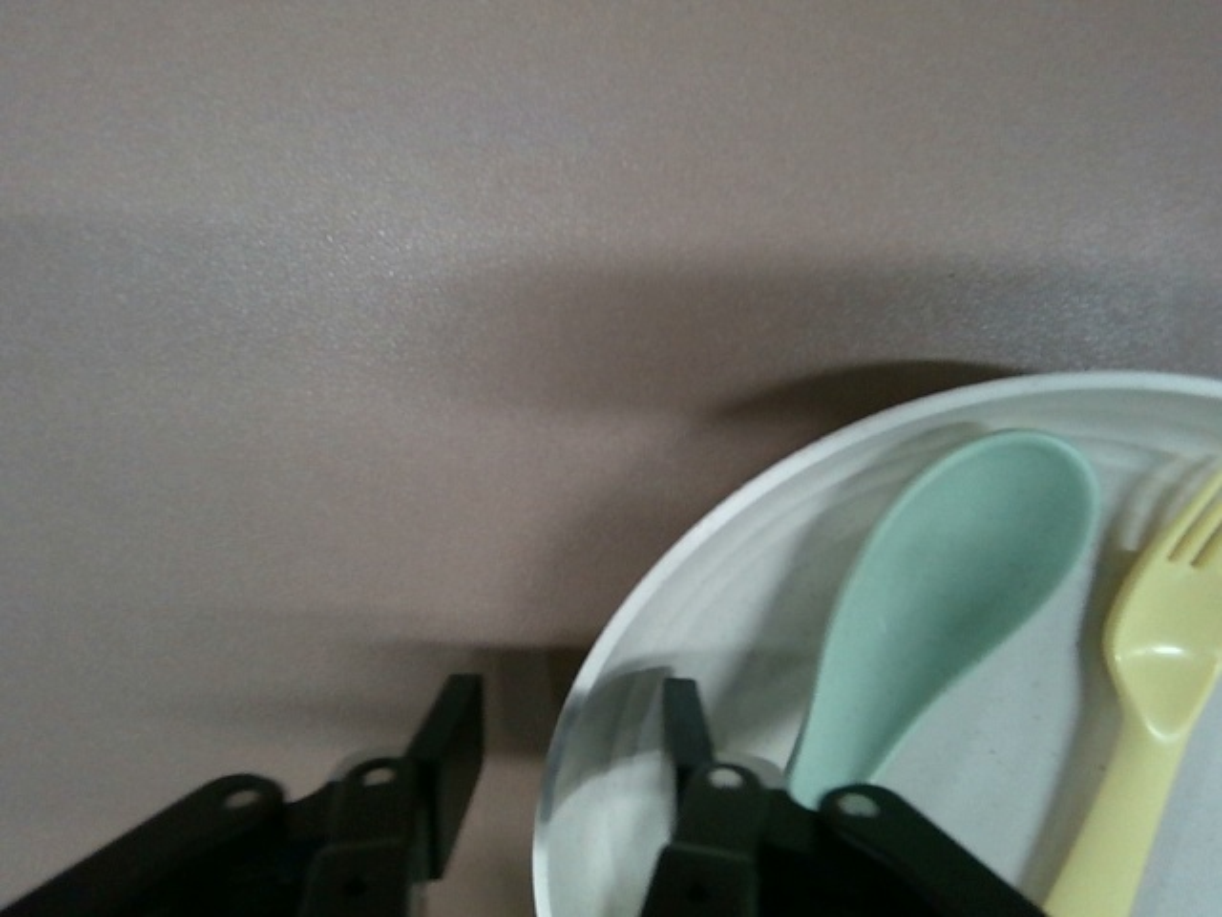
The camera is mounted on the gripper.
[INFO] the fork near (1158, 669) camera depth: 14.9 centimetres
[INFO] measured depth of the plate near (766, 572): 15.5 centimetres
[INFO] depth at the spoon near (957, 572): 14.2 centimetres
